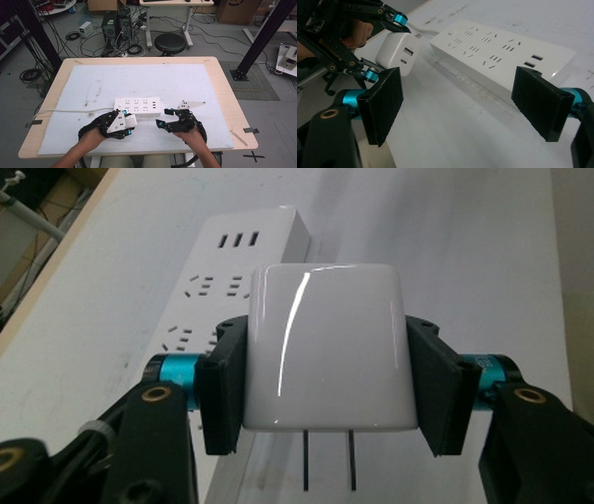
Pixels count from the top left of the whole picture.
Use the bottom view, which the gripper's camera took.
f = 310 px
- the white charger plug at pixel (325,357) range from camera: 7.6 cm
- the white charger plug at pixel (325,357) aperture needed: 4.1 cm
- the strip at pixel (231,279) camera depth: 21.1 cm
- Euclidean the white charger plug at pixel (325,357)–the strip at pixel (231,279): 15.1 cm
